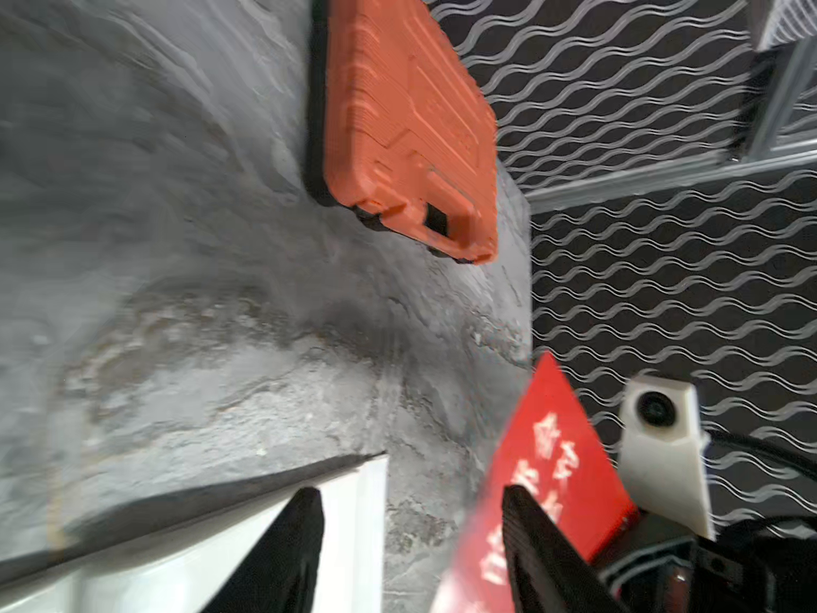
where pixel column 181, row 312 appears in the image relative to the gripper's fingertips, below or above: Above.
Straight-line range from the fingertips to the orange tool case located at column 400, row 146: 24.1 cm.
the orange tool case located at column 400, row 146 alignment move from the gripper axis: 1.2 cm left and 6.5 cm up.
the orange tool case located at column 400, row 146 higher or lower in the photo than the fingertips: Higher.
